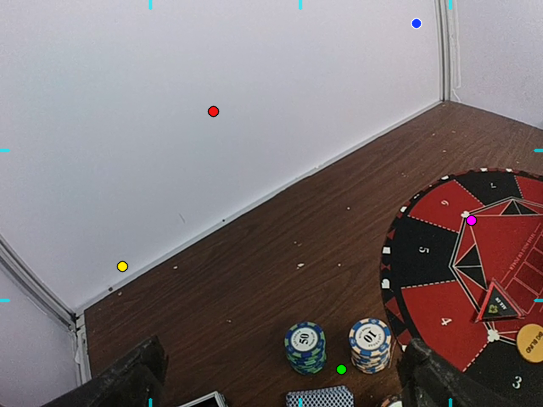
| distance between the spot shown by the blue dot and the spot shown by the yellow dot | 93.2 centimeters |
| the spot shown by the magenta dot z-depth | 37.7 centimeters |
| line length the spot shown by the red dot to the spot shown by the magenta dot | 45.8 centimeters |
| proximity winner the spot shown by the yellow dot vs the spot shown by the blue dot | the spot shown by the yellow dot |
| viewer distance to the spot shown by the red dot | 45.6 centimeters |
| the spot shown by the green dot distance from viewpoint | 27.1 centimeters |
